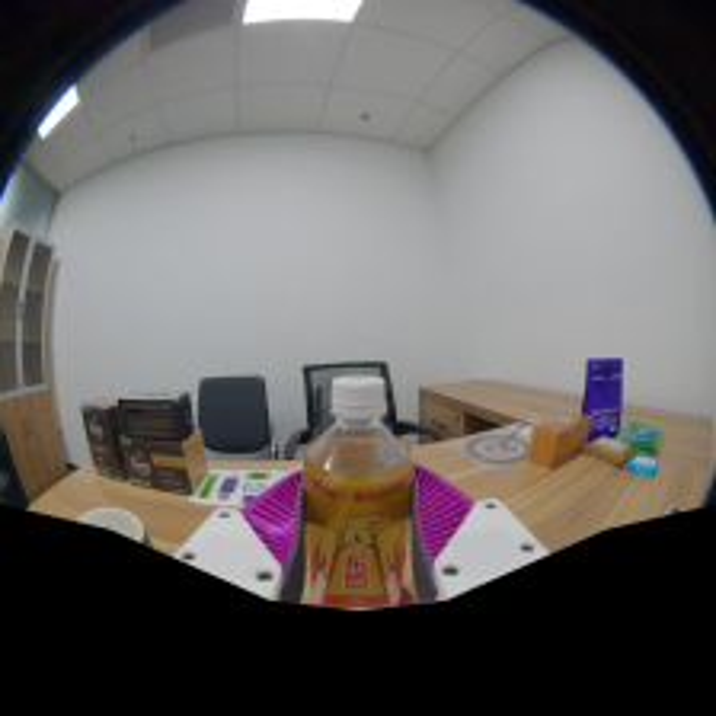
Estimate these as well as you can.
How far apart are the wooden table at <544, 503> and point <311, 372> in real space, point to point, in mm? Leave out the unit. 1120
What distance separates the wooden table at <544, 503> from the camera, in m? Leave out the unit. 0.299
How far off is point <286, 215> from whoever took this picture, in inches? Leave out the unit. 60.1
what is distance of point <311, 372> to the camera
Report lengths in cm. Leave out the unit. 129.1
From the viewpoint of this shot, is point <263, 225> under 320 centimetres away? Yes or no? yes
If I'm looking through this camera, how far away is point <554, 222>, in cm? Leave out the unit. 89.1
